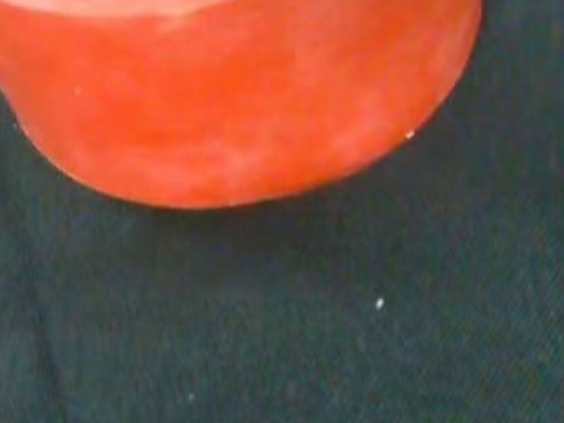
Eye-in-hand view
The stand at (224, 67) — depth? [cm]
~14.2 centimeters

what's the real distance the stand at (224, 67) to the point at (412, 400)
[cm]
~5.5 centimeters

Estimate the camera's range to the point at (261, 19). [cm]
~13.6 centimeters

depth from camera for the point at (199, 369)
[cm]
~15.5 centimeters

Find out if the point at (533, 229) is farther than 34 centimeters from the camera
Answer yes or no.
no

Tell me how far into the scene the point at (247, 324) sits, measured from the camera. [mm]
~158 millimeters

